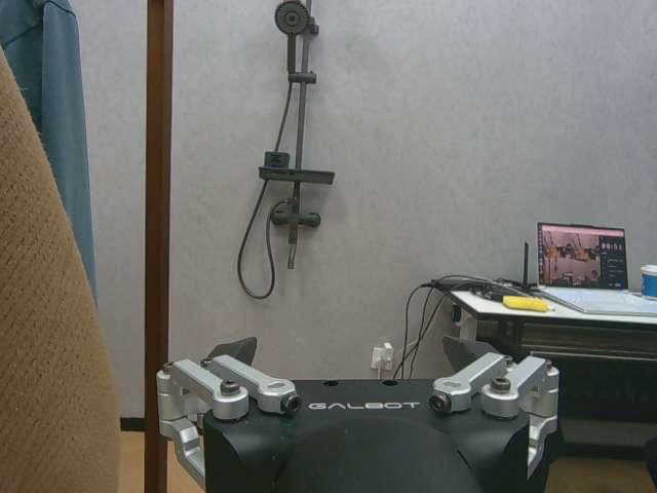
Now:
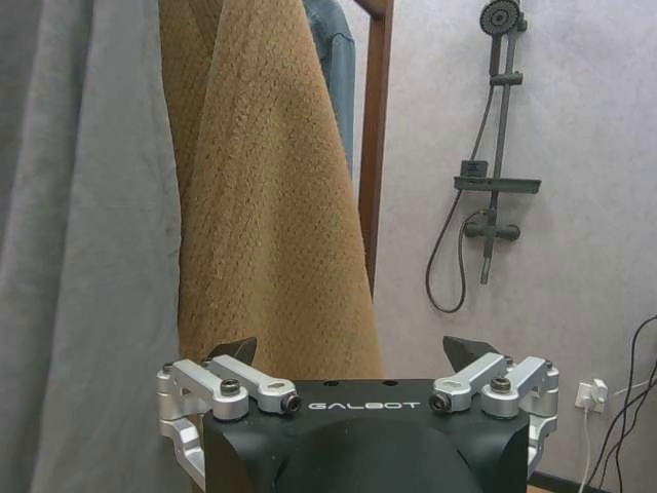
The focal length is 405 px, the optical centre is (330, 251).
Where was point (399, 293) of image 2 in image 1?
[212, 283]
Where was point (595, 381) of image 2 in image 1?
[385, 344]
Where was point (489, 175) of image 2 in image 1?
[291, 166]
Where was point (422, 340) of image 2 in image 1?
[237, 328]
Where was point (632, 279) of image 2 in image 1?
[407, 257]
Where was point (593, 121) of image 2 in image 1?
[374, 122]
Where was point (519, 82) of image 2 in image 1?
[314, 81]
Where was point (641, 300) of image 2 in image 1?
[414, 273]
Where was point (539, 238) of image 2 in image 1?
[336, 225]
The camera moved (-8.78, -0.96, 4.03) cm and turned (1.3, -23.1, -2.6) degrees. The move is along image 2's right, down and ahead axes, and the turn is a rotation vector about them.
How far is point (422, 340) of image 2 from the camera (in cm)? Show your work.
Match in image 1: (237, 328)
Lens distortion: small
With the camera's turn undone = (237, 328) rotated by (-1.3, 23.1, 2.6) degrees = (399, 336)
Disparity in x = 399 − 422 = -23 px
Pixels from centre = 399 − 330 = 69 px
Depth = (focal length × move right − pixels from centre × move ahead) ÷ disparity = (405 × (-8.78) − 69 × 4.03) ÷ (-23) = (-3555.9 − 278.07) ÷ (-23) = -3833.97 ÷ (-23) = 166.7 cm
